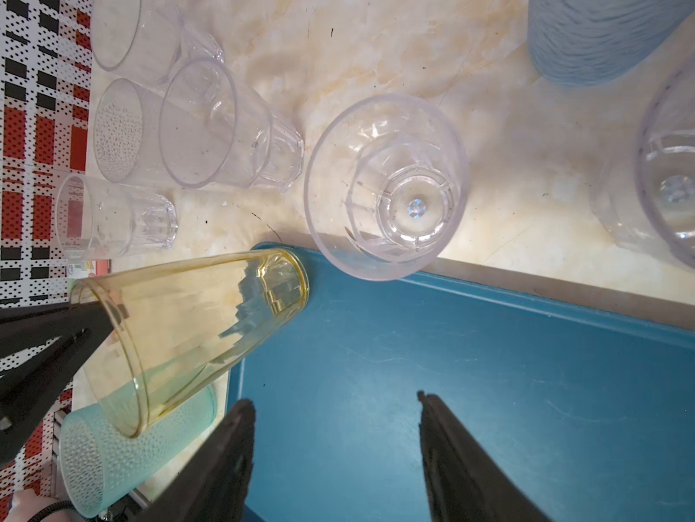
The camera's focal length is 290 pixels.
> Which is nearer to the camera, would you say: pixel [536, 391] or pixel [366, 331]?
Pixel [536, 391]
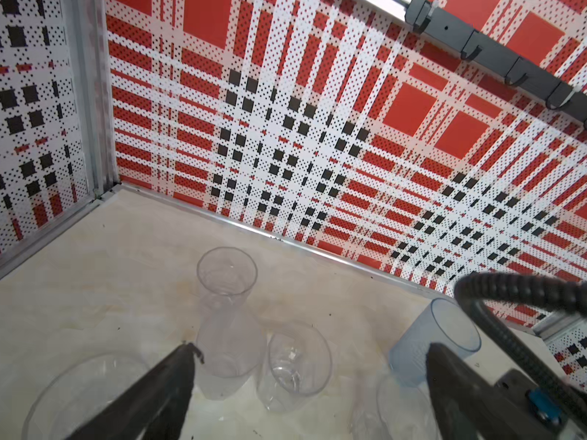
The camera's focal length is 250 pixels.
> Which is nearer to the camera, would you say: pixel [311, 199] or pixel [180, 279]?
Pixel [180, 279]
